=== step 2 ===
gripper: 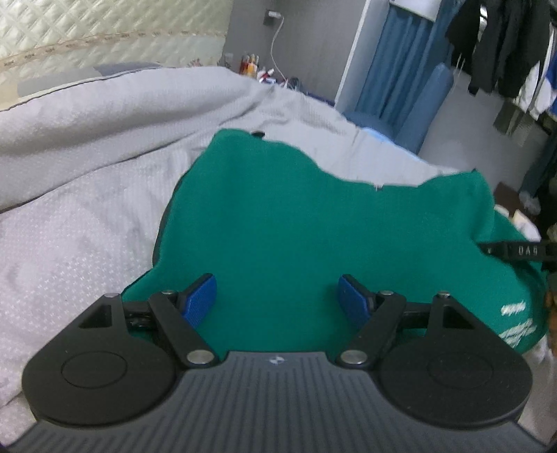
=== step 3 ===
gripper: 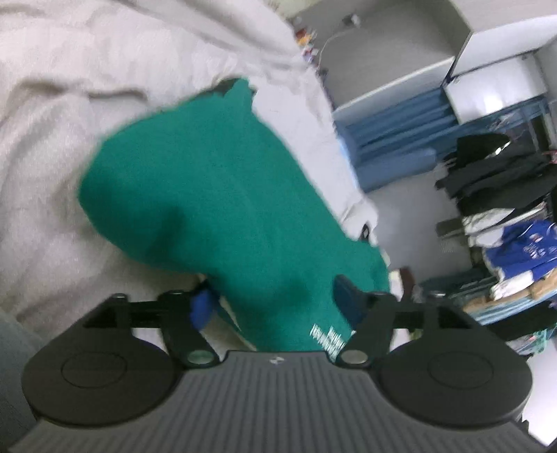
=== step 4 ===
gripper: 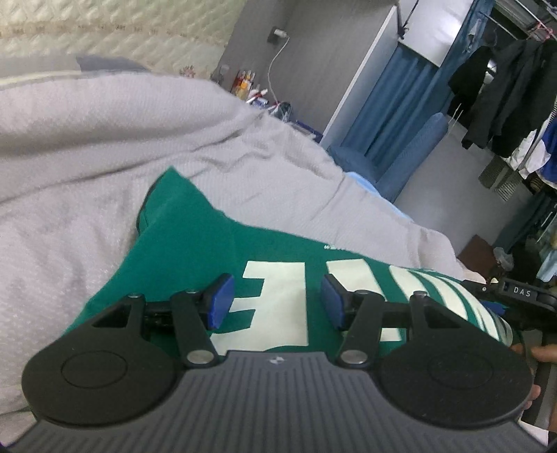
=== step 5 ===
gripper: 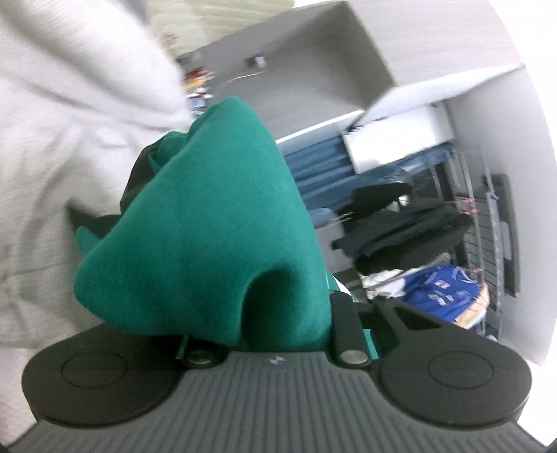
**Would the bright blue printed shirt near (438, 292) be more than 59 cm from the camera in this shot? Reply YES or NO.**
YES

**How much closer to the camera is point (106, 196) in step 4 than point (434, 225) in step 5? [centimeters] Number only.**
99.0

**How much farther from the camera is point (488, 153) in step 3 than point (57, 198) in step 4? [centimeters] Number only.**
112.1

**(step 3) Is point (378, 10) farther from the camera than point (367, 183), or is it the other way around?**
point (367, 183)

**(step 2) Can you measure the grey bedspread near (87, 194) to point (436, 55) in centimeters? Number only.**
202.9

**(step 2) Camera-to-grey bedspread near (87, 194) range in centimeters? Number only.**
22.4

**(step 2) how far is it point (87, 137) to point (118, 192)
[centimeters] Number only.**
9.8

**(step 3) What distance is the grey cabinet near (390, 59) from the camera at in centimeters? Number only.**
113.2

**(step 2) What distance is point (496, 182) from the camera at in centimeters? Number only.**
160.0

